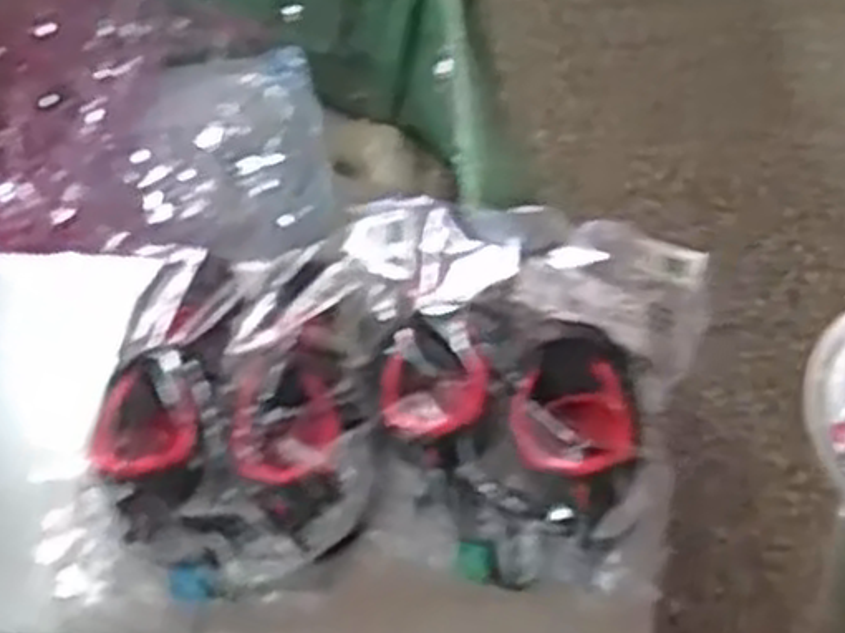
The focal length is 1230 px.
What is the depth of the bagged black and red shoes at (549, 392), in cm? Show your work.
Opposite edges: (526, 207), (526, 589)
Physical size ≈ 22.0 cm
Apparent size = 589 - 207 = 382 px
Depth = focal length · physical size / apparent size = 1230 · 22.0 / 382 = 70.8 cm
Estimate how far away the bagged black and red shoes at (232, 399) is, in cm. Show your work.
Opposite edges: (205, 253), (205, 601)
Physical size ≈ 19.7 cm
Apparent size = 601 - 253 = 348 px
Depth = focal length · physical size / apparent size = 1230 · 19.7 / 348 = 69.6 cm
